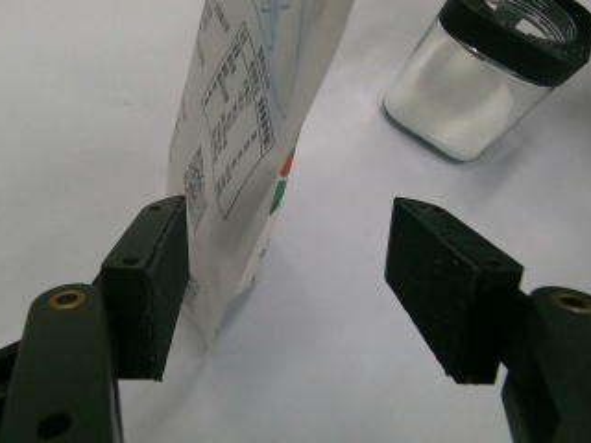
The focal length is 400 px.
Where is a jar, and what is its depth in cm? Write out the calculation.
Pixel: (501, 50)
Edges: (430, 25), (541, 99)
Size in the image = √((541 - 430)² + (99 - 25)²) = 133 px
Real size ≈ 6.9 cm
Depth = focal length · real size / size in the image = 400 · 6.9 / 133 = 20.8 cm
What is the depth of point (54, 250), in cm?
17.0
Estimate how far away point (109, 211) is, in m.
0.186
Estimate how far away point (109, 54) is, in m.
0.240
